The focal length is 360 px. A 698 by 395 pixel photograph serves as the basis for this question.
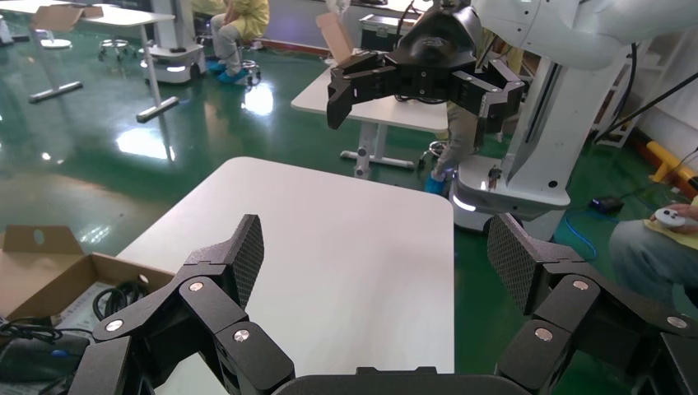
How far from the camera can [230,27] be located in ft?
10.869

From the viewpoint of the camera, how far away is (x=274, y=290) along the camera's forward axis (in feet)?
1.981

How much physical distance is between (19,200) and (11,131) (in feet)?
3.283

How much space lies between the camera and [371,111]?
4.475 ft

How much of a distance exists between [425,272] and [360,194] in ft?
0.890

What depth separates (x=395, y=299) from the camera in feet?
1.998

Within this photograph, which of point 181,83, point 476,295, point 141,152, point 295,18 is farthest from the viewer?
point 295,18

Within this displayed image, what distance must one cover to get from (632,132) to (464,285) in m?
2.993

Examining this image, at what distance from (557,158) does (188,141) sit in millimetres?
2294

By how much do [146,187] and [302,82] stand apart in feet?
7.465

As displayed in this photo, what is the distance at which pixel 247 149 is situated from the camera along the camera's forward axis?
2486 millimetres

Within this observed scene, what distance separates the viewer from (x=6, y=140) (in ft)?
7.680

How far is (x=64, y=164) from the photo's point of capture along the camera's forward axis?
2.136 m

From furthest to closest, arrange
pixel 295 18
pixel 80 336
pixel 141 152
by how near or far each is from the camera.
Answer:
pixel 295 18 > pixel 141 152 > pixel 80 336

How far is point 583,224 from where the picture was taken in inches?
87.95

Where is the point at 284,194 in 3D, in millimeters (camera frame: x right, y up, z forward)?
(-153, 17, 835)

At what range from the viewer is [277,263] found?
0.656 m

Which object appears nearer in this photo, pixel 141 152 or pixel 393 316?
pixel 393 316

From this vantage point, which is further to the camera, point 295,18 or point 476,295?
point 295,18

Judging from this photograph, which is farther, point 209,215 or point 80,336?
point 209,215

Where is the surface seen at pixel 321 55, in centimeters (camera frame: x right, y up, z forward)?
(-40.7, 205.6, 502.1)

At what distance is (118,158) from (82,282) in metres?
2.034

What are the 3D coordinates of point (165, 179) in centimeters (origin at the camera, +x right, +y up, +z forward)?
(-107.8, 12.8, 208.4)
